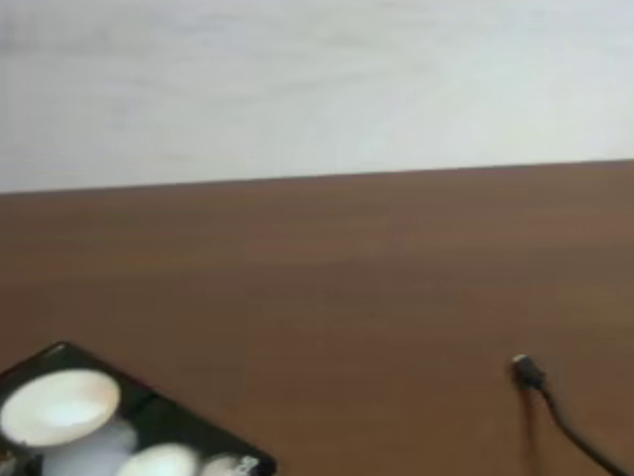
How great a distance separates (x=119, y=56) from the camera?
0.578m

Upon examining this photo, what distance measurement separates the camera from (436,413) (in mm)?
362

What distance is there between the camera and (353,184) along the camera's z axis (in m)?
0.619

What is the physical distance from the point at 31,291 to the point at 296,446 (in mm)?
233

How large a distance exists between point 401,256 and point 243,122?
193mm

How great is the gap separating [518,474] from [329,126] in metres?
0.368

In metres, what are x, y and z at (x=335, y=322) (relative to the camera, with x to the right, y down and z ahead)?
(0.012, 0.052, 0.438)

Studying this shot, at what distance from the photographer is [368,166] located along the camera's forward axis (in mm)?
635

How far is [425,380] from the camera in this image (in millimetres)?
384

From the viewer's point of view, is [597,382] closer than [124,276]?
Yes

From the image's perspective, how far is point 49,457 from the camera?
1.110 feet

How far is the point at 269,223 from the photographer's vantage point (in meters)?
0.561

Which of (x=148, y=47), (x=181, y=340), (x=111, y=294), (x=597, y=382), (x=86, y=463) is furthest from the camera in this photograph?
(x=148, y=47)

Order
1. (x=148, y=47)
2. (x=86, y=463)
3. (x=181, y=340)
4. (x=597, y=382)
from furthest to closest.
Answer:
(x=148, y=47), (x=181, y=340), (x=597, y=382), (x=86, y=463)

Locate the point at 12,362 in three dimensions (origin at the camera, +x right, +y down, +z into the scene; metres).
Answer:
(-0.170, 0.070, 0.418)

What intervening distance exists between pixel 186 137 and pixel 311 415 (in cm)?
31.9

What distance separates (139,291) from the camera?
18.86 inches

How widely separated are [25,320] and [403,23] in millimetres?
357

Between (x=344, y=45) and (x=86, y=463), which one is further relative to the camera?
(x=344, y=45)

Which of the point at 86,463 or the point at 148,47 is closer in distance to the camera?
the point at 86,463

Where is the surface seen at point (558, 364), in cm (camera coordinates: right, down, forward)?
(13.6, 7.1, 39.0)

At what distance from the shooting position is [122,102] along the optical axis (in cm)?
59.5

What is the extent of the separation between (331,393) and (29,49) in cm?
37.3
